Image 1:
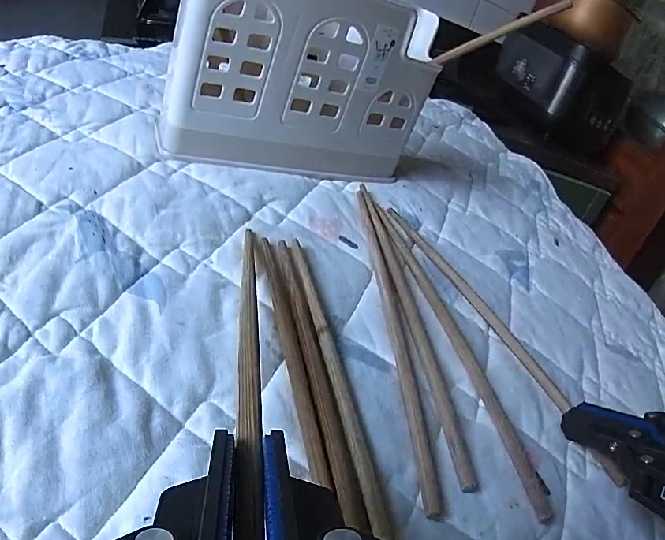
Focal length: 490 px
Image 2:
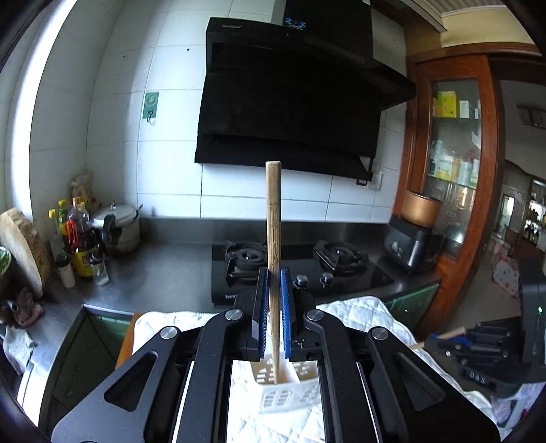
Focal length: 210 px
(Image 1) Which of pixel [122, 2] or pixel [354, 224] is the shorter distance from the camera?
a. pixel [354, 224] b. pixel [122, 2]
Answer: a
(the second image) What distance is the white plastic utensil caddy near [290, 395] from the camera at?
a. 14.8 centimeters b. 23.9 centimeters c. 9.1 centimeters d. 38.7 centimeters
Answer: b
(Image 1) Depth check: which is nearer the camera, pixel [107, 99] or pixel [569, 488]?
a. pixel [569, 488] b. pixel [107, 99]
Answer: a
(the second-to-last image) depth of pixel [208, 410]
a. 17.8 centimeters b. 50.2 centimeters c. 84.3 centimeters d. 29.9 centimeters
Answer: a
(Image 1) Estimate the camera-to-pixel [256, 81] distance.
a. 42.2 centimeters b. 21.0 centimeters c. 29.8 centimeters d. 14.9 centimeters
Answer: c
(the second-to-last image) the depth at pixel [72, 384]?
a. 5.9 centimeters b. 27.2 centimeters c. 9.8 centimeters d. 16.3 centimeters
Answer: d
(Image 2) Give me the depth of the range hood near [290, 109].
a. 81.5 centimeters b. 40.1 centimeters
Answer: a
